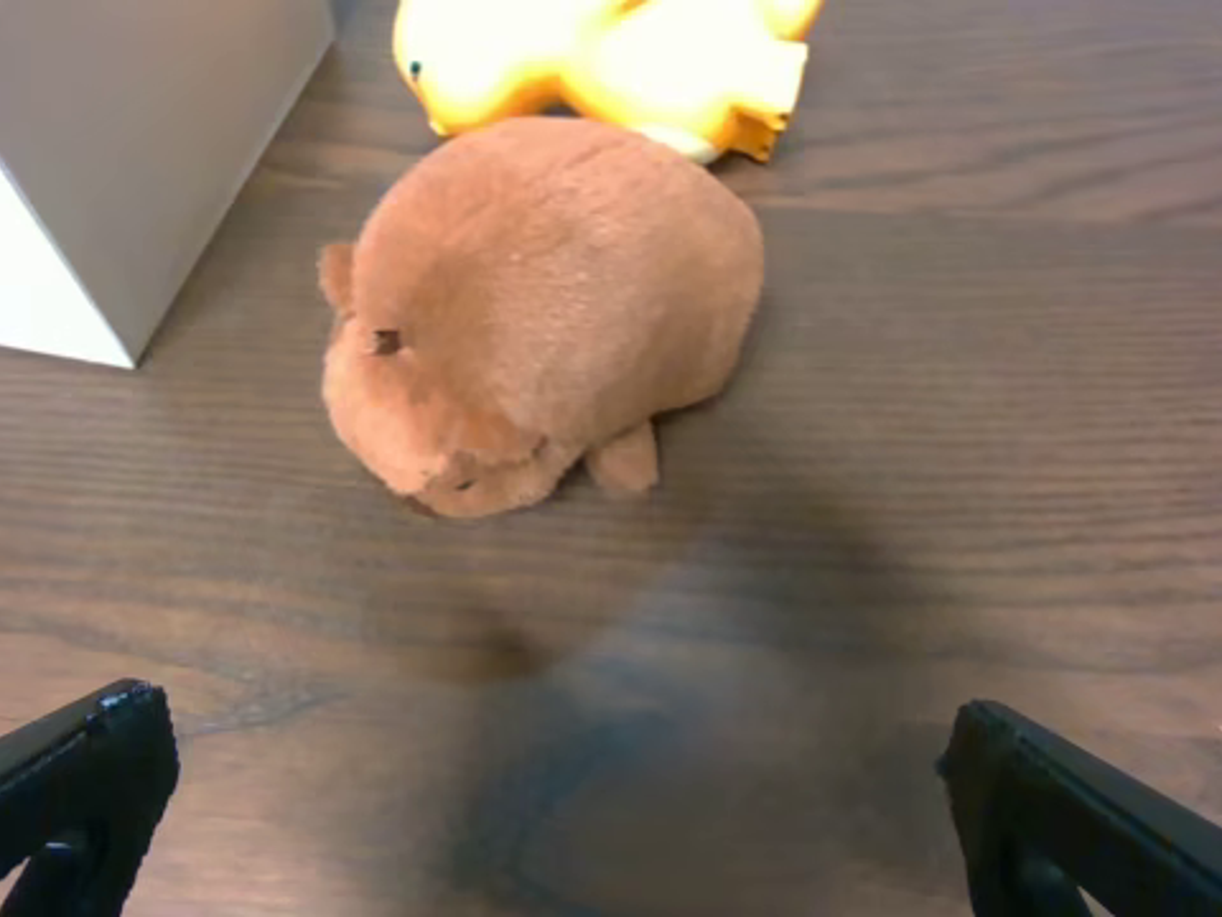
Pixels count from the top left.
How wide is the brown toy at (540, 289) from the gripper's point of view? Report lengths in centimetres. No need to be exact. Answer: 10 centimetres
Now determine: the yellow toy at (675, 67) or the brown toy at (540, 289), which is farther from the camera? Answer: the yellow toy
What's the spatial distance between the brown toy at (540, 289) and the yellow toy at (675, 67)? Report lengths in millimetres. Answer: 126 millimetres
